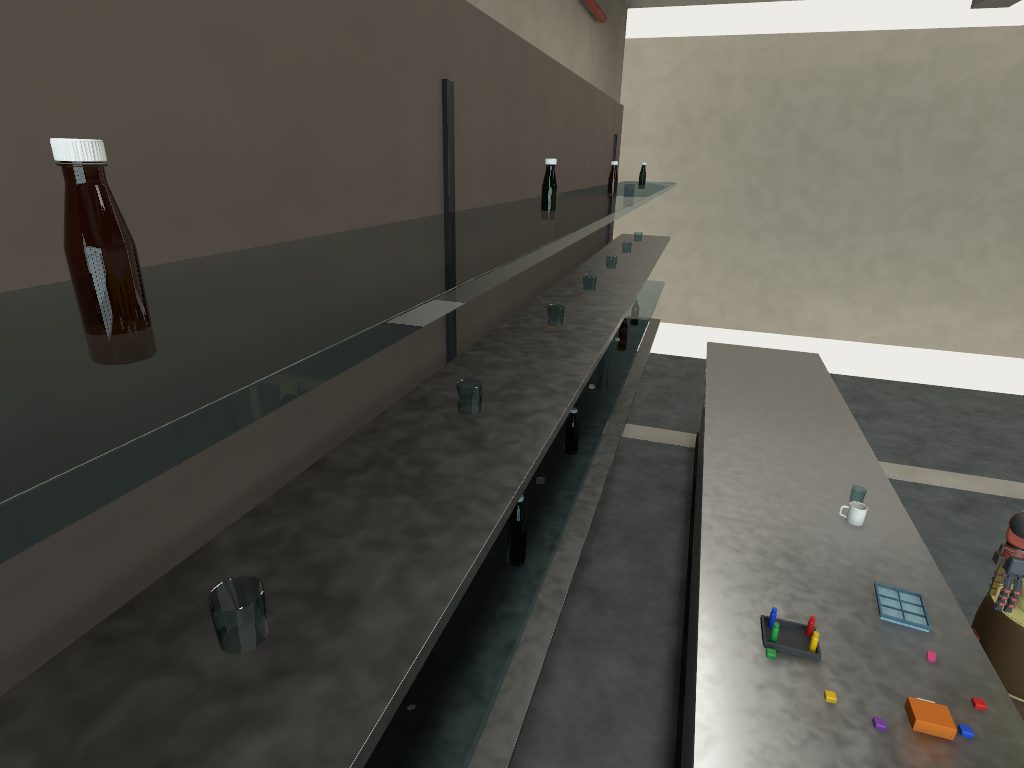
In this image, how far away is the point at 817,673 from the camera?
2.02m

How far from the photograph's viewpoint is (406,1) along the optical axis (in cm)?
154.1

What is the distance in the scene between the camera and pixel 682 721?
2.93 m

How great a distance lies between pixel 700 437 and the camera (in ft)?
18.17

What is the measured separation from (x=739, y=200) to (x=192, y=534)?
33.509ft

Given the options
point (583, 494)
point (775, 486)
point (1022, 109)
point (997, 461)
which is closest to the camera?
point (583, 494)

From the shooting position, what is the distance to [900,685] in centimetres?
197.9

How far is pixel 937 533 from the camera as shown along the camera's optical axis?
4.71 m

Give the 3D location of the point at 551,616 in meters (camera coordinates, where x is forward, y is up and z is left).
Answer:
(1.850, -0.736, -0.125)

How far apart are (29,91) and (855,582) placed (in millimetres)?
2945

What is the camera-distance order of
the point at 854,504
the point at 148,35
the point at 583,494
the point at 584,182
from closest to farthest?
the point at 148,35 < the point at 583,494 < the point at 854,504 < the point at 584,182

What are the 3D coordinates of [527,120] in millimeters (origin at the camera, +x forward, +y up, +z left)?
(2645, 1192, -70)

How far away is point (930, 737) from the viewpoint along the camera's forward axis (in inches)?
70.85

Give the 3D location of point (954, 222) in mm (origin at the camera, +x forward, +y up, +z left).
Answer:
(8896, 2458, -6734)

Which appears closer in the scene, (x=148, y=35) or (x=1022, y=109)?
(x=148, y=35)

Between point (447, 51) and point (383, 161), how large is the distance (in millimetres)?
534

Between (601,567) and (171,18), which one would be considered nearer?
(171,18)

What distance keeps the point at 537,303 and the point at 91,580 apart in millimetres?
1987

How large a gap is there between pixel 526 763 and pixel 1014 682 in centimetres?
210.1

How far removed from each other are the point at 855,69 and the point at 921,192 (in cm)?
210.0

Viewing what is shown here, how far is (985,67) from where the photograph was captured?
8191 mm

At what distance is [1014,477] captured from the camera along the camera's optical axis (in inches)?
220.66

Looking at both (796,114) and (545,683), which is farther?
(796,114)
